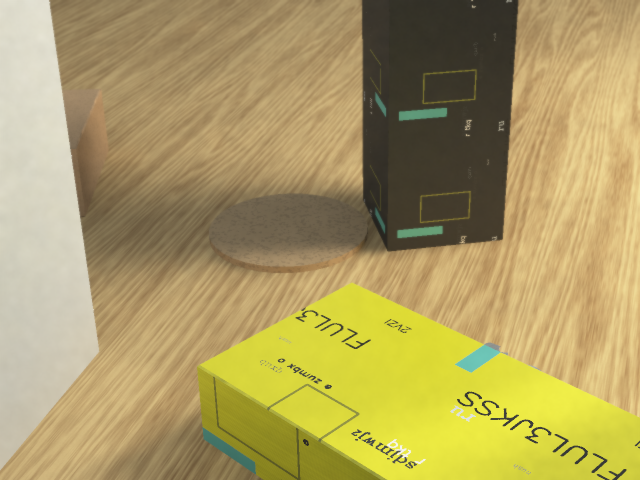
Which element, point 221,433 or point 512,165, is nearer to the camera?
point 221,433

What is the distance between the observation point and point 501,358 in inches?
16.99

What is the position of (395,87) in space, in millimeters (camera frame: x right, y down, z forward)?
(39, -79, 549)

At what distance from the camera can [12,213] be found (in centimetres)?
42.4

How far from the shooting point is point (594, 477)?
367 millimetres

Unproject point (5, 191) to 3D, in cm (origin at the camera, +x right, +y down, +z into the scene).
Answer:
(-12.3, -1.9, 41.7)

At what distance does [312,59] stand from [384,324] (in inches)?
18.90

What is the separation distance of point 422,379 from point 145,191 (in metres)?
0.31

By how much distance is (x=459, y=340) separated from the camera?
44.4 centimetres

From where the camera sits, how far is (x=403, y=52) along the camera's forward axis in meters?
0.54

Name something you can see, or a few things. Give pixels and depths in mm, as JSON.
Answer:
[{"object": "coaster", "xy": [288, 233], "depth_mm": 608}]

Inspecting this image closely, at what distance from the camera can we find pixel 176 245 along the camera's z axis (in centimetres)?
60.7

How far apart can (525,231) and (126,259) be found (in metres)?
0.23

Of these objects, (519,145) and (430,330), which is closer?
(430,330)

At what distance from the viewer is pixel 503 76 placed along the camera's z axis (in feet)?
1.82

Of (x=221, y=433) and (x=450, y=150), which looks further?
(x=450, y=150)

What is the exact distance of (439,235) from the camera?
1.950 feet

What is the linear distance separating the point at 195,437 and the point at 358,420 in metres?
0.09
